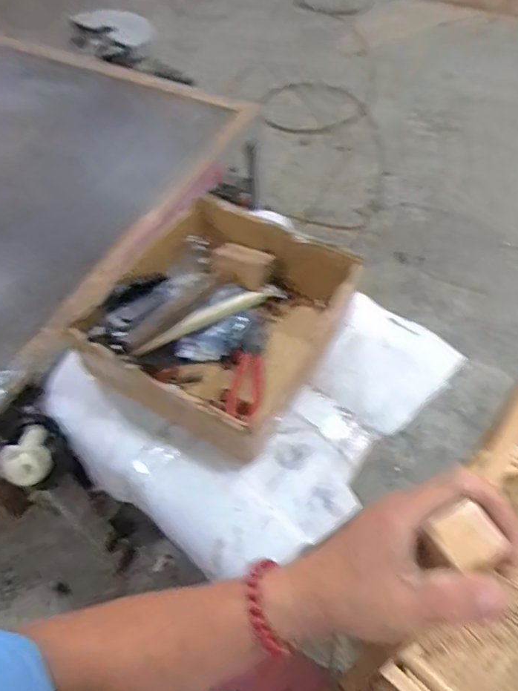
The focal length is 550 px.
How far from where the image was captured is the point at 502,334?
1914 millimetres

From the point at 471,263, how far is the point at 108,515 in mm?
1566

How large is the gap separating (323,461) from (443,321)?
115.7 centimetres

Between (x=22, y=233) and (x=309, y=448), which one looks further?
(x=22, y=233)

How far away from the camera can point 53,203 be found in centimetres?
123.3

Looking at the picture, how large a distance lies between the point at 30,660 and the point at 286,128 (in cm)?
232.4

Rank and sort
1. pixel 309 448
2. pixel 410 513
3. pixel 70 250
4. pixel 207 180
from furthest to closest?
1. pixel 70 250
2. pixel 207 180
3. pixel 309 448
4. pixel 410 513

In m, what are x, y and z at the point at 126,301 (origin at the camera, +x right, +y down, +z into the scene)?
(-0.181, -0.060, 0.760)

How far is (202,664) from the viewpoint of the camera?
1.087ft

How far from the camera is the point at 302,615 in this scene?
30.7 centimetres

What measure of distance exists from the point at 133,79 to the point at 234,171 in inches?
11.39

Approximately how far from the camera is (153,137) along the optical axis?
1231 mm

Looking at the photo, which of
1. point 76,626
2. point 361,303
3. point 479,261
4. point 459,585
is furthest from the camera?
point 479,261

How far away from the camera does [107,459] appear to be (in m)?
0.77

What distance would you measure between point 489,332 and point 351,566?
1.79m

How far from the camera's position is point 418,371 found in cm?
84.1

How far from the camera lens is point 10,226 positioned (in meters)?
1.21

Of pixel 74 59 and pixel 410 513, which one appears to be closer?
pixel 410 513

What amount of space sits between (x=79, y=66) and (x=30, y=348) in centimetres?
68.4

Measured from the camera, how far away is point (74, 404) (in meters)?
0.81

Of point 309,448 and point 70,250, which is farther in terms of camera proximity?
point 70,250

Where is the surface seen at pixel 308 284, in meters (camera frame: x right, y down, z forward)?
(0.077, -0.095, 0.864)

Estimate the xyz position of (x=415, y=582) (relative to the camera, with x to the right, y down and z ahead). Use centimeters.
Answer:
(7.9, 12.0, 27.3)
